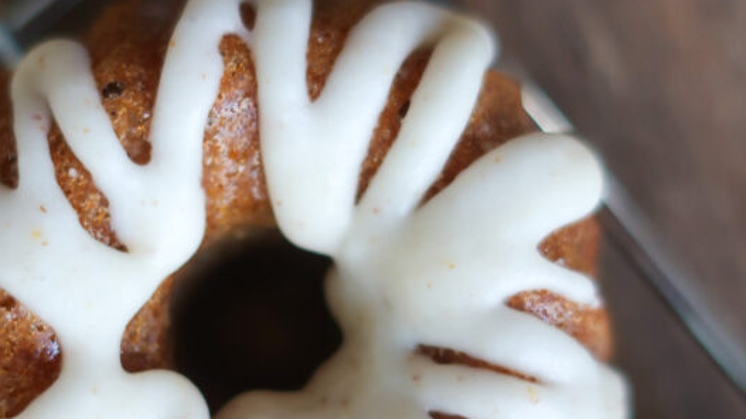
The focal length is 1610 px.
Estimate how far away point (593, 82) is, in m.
0.23
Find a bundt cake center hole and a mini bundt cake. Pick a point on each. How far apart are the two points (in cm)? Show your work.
Bundt cake center hole: at (252, 319), depth ≈ 21.2 cm
Mini bundt cake: at (399, 303), depth ≈ 18.7 cm
Offset in the image plane ≈ 1.7 cm
Depth offset = 21.2 − 18.7 = 2.5 cm
Total distance = √(offset in the image plane² + depth offset²) = √(1.7² + 2.5²) = 3.0 cm
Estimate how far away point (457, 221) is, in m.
0.18
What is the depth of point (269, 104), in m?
0.18
